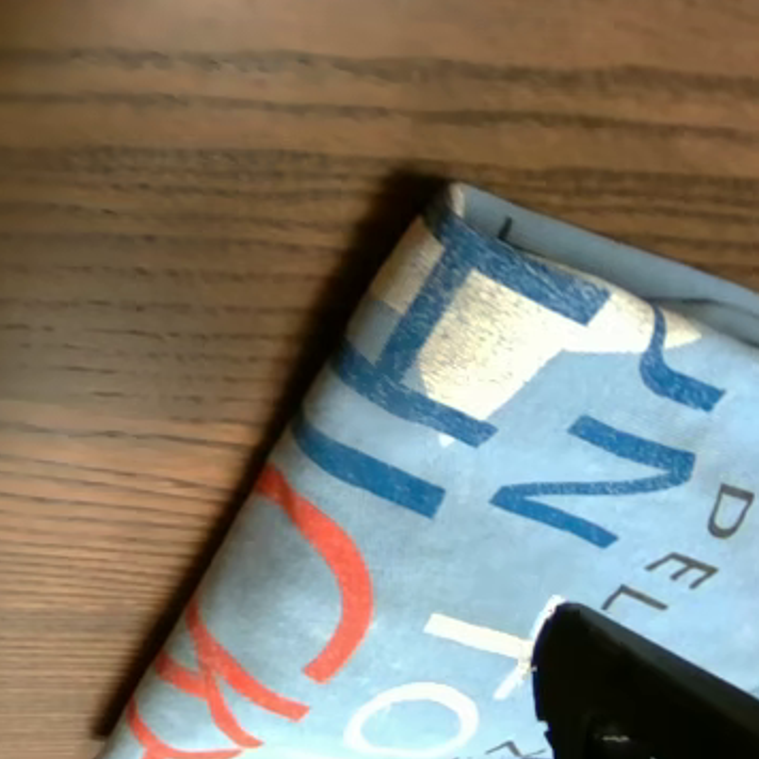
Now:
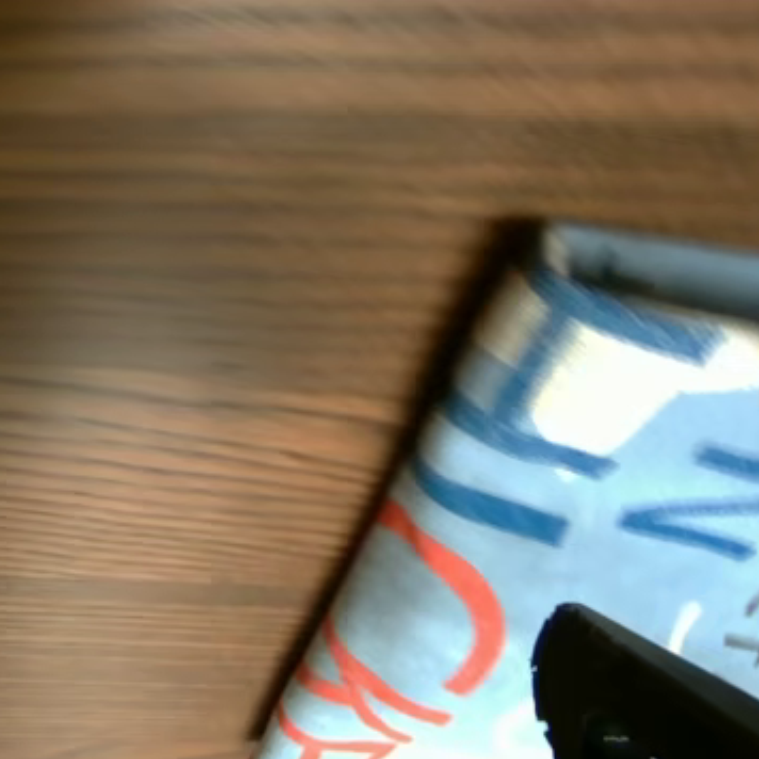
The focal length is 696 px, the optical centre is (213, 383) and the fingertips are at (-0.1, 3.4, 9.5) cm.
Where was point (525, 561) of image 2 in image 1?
[398, 533]
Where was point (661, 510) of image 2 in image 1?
[533, 485]
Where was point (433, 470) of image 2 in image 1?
[315, 428]
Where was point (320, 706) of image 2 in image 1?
[173, 698]
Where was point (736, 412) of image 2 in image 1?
[612, 378]
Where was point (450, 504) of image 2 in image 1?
[330, 464]
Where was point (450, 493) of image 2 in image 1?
[331, 452]
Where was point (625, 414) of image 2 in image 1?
[508, 372]
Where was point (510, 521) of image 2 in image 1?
[387, 486]
